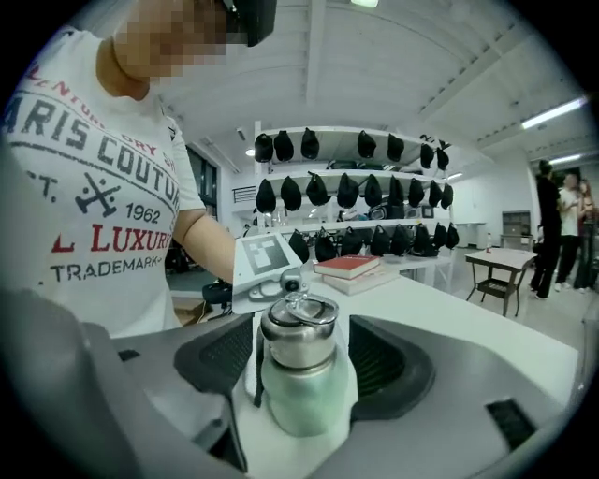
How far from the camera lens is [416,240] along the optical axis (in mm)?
1047

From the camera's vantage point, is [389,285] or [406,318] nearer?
[406,318]

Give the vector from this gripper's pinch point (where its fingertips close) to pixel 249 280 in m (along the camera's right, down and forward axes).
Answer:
(-0.044, -0.016, 0.032)

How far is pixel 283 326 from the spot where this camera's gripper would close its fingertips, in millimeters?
30

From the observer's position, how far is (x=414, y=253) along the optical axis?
132.9 cm

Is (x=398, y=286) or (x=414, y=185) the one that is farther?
(x=414, y=185)

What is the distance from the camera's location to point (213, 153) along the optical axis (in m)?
4.424

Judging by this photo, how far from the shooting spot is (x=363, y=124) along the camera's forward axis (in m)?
1.900

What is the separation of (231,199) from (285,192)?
6393 millimetres

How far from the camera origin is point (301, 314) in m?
0.083

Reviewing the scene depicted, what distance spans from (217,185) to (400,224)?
6.569 m

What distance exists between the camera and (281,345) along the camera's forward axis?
7.5 cm

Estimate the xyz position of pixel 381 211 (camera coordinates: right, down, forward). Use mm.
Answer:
(793, -311, 1240)

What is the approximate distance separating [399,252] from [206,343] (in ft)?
4.260

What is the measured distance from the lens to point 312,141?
0.918 meters

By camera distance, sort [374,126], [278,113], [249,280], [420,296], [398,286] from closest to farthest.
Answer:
[249,280], [420,296], [398,286], [278,113], [374,126]

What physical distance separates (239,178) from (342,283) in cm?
729.2

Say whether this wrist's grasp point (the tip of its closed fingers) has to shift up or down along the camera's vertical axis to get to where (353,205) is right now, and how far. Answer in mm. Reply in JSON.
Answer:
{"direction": "up", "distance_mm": 346}

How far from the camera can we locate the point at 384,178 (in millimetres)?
1023

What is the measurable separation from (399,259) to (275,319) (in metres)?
1.552

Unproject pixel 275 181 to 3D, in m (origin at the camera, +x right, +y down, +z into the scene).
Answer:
(-0.183, -0.483, 1.021)

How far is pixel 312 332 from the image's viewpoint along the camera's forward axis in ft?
0.247

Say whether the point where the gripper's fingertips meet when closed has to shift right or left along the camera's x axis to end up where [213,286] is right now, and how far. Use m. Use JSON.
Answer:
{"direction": "left", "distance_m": 0.869}

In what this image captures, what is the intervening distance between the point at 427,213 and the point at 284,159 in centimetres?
156.1

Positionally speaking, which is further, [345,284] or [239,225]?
[239,225]

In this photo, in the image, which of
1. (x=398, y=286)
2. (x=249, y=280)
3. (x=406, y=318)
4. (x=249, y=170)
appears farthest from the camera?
(x=249, y=170)

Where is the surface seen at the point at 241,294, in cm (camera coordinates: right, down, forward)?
(-6.8, 5.8, 15.2)
